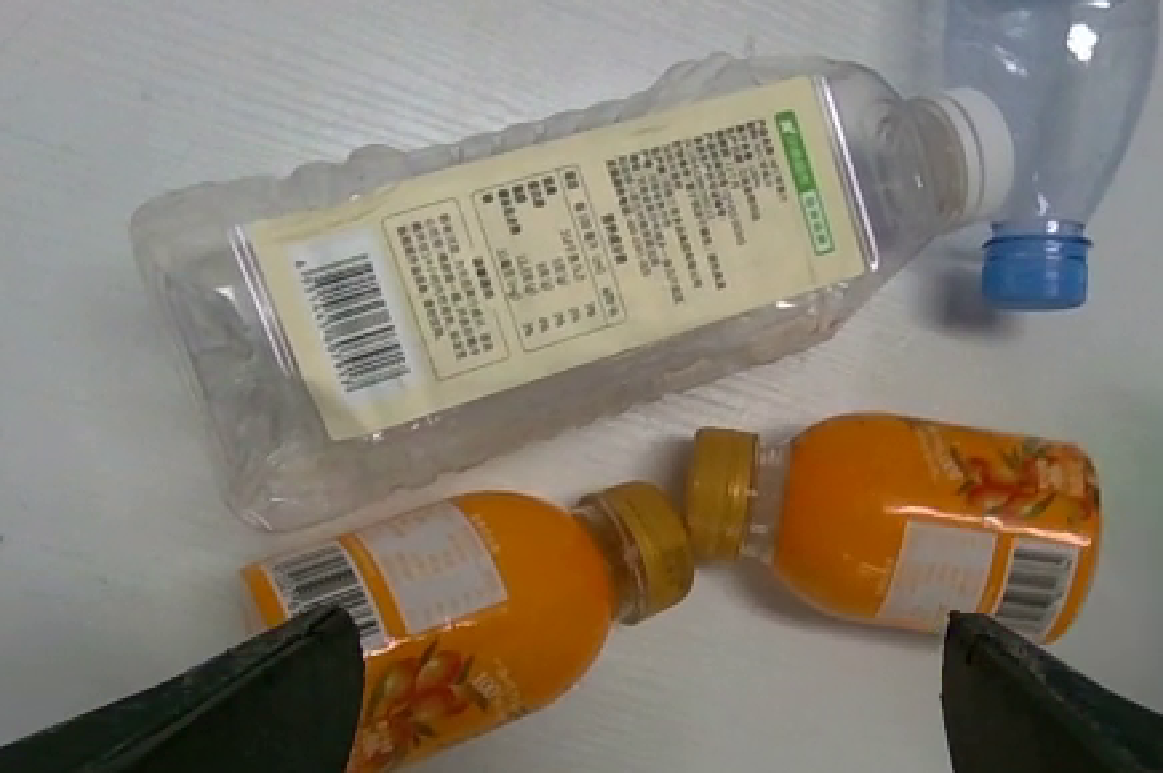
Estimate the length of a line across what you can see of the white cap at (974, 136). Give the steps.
Physical span ≈ 3.6 cm
Edges: (962, 88), (995, 212)
Apparent span = √((995 − 962)² + (212 − 88)²) = 128 px
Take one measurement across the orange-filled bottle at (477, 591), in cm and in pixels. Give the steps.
Physical span ≈ 5.8 cm
Edges: (441, 504), (527, 711)
Apparent span = √((527 − 441)² + (711 − 504)²) = 224 px
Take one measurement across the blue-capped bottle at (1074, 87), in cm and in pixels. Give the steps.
Physical span ≈ 5.8 cm
Edges: (951, 83), (1145, 90)
Apparent span = √((1145 − 951)² + (90 − 83)²) = 194 px
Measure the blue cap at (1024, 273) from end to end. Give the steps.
Physical span ≈ 3.1 cm
Edges: (982, 273), (1086, 273)
Apparent span = 1086 − 982 = 104 px
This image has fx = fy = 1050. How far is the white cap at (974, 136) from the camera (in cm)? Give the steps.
Depth = focal length × physical span / apparent span = 1050 × 3.6 / 128 = 29.5 cm
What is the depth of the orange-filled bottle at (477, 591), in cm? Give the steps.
Depth = focal length × physical span / apparent span = 1050 × 5.8 / 224 = 27.2 cm
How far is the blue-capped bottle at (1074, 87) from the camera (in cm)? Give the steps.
Depth = focal length × physical span / apparent span = 1050 × 5.8 / 194 = 31.4 cm
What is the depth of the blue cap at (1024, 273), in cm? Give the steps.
Depth = focal length × physical span / apparent span = 1050 × 3.1 / 104 = 31.3 cm
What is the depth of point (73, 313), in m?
0.287
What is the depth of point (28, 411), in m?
0.286
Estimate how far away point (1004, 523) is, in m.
0.287
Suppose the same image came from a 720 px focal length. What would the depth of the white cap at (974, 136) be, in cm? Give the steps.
Depth = focal length × physical span / apparent span = 720 × 3.6 / 128 = 20.2 cm
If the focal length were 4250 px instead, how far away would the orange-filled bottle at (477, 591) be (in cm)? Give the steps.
Depth = focal length × physical span / apparent span = 4250 × 5.8 / 224 = 110.0 cm
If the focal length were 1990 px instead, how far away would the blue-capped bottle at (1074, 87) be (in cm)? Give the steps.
Depth = focal length × physical span / apparent span = 1990 × 5.8 / 194 = 59.5 cm
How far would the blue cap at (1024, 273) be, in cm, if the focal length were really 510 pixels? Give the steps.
Depth = focal length × physical span / apparent span = 510 × 3.1 / 104 = 15.2 cm
